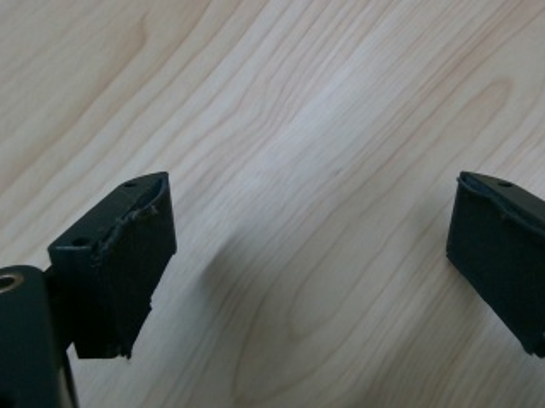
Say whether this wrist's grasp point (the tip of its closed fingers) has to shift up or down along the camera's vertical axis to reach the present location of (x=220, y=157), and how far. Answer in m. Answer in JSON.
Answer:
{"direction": "up", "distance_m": 0.018}

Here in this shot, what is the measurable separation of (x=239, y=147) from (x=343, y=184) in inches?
1.49

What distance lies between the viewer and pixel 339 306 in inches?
4.05

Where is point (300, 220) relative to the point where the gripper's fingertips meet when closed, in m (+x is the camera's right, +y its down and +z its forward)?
(-0.005, 0.003, 0.003)

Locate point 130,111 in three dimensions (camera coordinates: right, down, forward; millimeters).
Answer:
(-54, -35, 141)

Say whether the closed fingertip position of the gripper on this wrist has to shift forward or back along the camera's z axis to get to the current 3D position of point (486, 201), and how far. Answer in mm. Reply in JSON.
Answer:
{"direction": "back", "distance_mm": 34}

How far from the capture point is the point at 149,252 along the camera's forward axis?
0.08m

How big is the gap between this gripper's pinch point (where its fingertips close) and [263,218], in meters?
0.02

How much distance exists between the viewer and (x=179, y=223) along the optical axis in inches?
4.77

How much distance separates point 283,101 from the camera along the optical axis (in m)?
0.13

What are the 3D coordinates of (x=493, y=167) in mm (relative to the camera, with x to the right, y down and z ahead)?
(66, -11, 108)

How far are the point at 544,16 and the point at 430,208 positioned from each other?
0.08m

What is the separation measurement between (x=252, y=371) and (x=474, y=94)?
0.361 feet

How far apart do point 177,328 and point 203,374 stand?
1.5cm

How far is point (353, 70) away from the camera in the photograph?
13.0 centimetres

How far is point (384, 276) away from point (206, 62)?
102 millimetres

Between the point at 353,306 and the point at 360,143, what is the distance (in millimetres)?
52

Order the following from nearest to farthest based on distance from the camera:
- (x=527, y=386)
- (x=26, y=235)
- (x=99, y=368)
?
(x=527, y=386) < (x=99, y=368) < (x=26, y=235)

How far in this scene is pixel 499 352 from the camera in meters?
0.09

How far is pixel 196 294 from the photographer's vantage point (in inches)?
4.40

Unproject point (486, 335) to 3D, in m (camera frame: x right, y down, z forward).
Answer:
(0.056, 0.034, 0.093)

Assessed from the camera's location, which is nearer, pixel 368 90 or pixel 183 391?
pixel 183 391

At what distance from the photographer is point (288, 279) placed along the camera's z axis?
4.26 inches

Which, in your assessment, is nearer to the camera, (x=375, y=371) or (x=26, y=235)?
(x=375, y=371)

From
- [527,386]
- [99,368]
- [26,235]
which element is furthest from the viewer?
[26,235]

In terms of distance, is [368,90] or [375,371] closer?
[375,371]

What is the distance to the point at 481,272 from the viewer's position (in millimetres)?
80
